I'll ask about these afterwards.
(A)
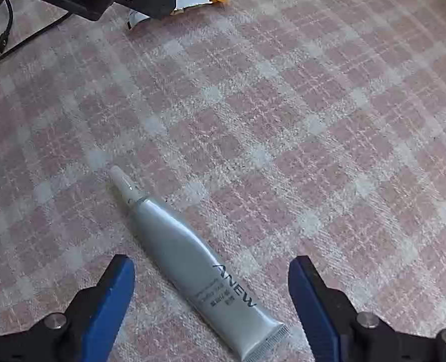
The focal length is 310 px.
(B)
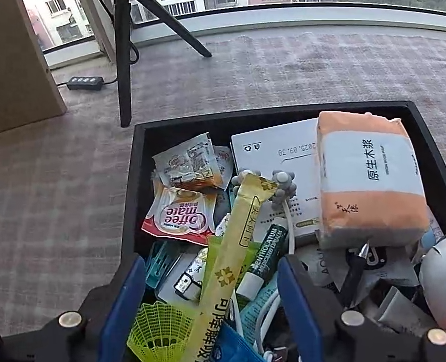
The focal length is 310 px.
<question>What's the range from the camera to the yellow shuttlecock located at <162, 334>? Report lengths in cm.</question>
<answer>22.9cm</answer>
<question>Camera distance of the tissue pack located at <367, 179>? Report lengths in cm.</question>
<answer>21.1cm</answer>
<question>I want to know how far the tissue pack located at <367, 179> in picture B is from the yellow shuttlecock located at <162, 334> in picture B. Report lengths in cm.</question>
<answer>20.3cm</answer>
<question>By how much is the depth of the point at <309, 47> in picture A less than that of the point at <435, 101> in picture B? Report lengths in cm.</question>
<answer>17.5cm</answer>
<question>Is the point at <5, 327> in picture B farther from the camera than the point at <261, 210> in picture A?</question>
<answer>Yep</answer>
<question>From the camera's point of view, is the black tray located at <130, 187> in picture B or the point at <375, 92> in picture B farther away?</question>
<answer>The point at <375, 92> in picture B</answer>
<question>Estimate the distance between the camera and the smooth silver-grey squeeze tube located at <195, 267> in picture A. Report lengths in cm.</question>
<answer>14.2cm</answer>
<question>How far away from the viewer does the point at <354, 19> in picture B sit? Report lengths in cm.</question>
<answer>46.4cm</answer>
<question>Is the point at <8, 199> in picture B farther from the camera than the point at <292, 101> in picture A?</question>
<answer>Yep</answer>
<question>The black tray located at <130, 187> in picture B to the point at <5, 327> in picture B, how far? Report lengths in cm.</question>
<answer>22.8cm</answer>
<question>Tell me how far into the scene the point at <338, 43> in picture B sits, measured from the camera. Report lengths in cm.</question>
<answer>44.4cm</answer>
